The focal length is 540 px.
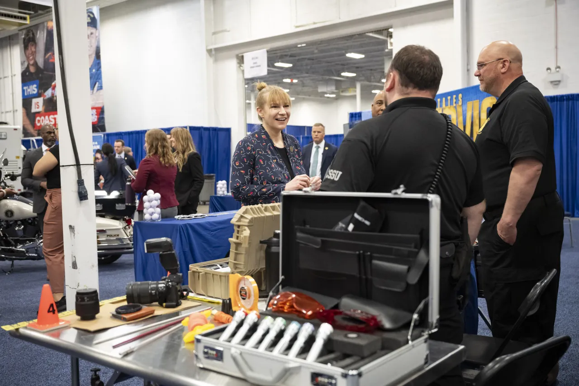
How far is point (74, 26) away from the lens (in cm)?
325

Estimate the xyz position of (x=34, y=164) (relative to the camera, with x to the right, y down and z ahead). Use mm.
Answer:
(-2443, -273, 5152)

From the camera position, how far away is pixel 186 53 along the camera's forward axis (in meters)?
12.0

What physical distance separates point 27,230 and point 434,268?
5926 mm

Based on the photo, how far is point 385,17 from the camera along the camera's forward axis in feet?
29.8

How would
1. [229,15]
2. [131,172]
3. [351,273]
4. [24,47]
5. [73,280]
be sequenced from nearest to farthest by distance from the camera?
[351,273]
[73,280]
[131,172]
[229,15]
[24,47]

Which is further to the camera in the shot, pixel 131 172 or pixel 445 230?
pixel 131 172

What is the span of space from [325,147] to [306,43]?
11.0 ft

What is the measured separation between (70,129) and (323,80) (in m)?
18.2

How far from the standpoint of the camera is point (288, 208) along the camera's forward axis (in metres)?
1.43

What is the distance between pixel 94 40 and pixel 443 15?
7.54 meters

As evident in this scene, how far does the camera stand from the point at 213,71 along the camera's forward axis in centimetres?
1180

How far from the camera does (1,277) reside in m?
5.95

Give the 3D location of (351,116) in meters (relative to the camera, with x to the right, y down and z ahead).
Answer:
(1.27, -1.55, 10.96)

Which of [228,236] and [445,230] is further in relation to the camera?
[228,236]

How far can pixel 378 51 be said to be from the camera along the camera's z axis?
15695mm

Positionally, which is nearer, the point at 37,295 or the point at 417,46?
the point at 417,46

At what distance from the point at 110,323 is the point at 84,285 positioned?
81.6 inches

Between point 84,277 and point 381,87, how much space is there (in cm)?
2050

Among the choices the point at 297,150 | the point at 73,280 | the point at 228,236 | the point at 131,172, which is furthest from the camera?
the point at 131,172

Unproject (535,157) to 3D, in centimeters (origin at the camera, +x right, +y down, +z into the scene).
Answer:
(98, -14, 214)

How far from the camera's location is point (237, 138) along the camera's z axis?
11.9 meters

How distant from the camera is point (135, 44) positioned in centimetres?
1288
